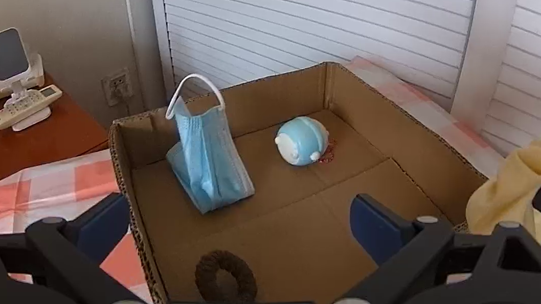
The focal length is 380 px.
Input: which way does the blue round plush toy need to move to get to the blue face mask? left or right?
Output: left
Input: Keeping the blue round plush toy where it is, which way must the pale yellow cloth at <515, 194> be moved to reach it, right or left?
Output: left
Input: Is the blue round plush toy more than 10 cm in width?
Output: nope
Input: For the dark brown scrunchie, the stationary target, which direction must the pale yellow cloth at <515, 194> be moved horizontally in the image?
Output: left
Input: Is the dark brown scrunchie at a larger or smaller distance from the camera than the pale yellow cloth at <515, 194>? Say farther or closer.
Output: farther
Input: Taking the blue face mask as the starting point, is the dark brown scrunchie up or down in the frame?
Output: down
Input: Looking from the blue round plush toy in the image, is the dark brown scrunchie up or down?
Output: down
